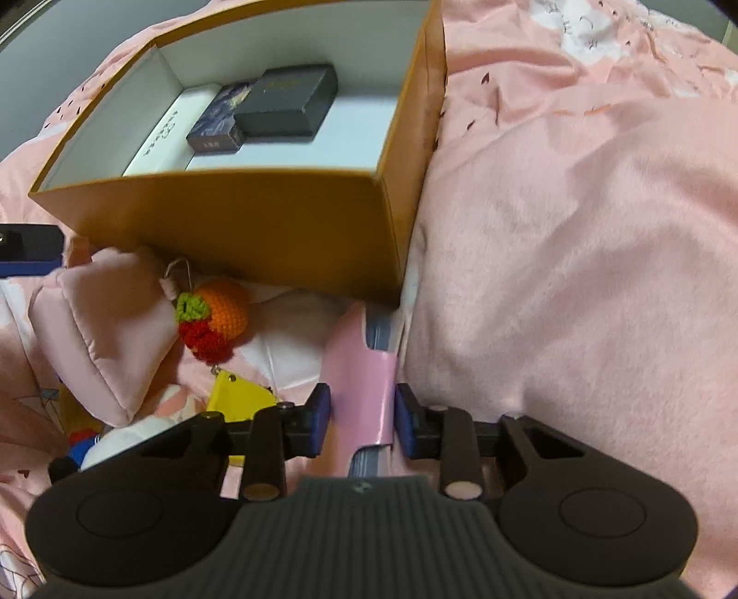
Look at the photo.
Estimate how far from the lens the point at (372, 528) is. Roughly is fine. Answer: Its depth is about 47 mm.
What's the distance from my viewpoint to the point at (235, 387)? Roughly is fine. Answer: It's roughly 198 mm from the lens.
So how much further back is the point at (509, 135) than the point at (585, 403), then? Roughly is fine. Answer: My estimate is 80 mm.
Find the distance between the point at (116, 125) and the camera. Roughly is fine. Answer: Depth: 239 mm.
What's the depth of the point at (432, 125) in this frame? Roughly is fine. Answer: Estimated at 203 mm.
